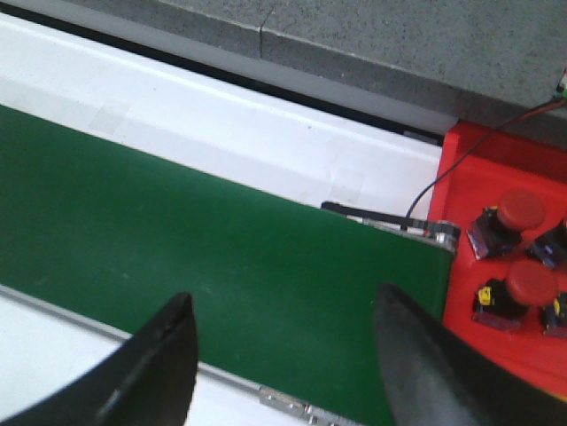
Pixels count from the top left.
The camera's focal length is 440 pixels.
From the lens, the red tray at (510, 161) is about nineteen inches away.
